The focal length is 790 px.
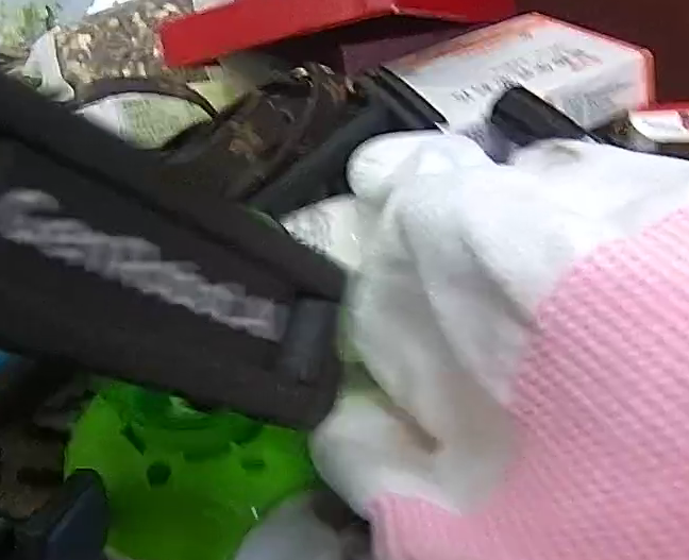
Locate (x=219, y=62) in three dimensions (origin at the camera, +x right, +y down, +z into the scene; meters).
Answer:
(-0.044, -0.080, 0.279)

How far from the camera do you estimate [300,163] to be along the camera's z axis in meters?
0.202

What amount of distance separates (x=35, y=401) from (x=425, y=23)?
0.186 metres

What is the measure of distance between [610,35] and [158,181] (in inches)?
12.20

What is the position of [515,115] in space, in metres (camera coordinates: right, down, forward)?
(0.050, -0.047, 0.221)

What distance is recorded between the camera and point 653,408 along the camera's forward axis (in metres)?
0.065

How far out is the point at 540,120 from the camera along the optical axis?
217mm

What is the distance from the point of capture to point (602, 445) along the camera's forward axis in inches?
2.66

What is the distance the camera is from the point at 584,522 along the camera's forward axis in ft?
0.219

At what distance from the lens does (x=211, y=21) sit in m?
0.272

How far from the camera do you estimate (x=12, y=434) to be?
0.200 metres

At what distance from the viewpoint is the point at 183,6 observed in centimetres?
33.3

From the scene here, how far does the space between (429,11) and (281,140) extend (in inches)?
3.72

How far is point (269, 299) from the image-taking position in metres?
0.094

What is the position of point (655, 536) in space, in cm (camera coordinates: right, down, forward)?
(2.7, 2.1, 6.2)
